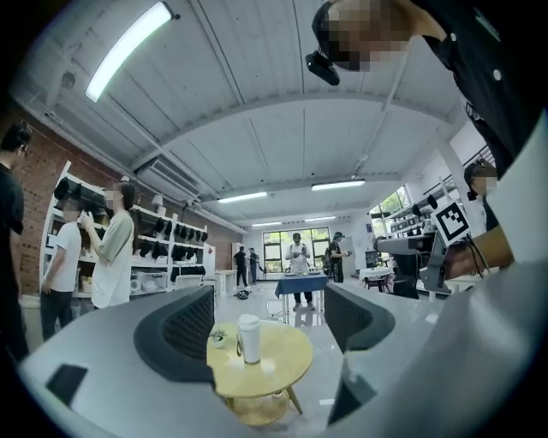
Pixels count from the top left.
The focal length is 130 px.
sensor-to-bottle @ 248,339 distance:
1.2 ft
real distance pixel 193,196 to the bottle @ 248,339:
10.4 ft
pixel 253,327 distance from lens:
1.3 ft
